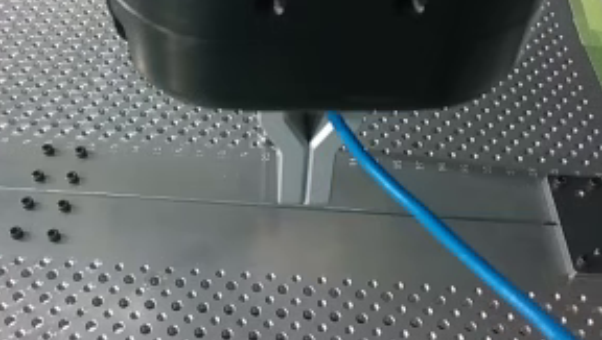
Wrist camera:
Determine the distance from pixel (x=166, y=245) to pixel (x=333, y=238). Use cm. 13.7
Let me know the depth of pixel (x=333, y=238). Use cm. 52.6
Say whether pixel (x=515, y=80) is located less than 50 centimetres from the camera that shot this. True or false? False
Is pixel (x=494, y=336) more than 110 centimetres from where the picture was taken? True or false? False
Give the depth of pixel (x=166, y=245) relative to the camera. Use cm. 51.0
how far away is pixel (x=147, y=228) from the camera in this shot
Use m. 0.518
